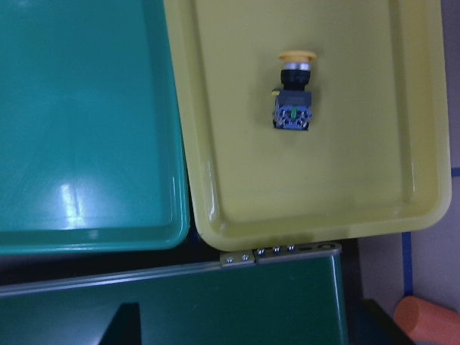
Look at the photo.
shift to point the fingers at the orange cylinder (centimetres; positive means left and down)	[-20.3, 10.7]
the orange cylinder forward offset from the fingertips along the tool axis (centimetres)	19.6
